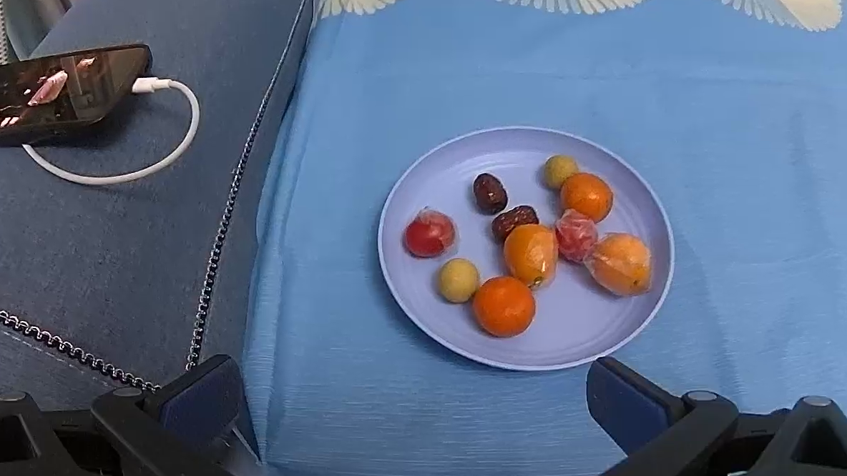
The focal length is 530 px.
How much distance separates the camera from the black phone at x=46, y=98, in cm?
25.2 centimeters
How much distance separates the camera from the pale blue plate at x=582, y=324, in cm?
32.3 centimeters
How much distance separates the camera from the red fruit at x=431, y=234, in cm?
34.8 centimeters
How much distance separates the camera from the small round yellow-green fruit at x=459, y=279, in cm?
33.2 centimeters
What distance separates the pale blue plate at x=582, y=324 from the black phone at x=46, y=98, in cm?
36.0 centimeters
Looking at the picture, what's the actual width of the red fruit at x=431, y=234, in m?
0.035 meters
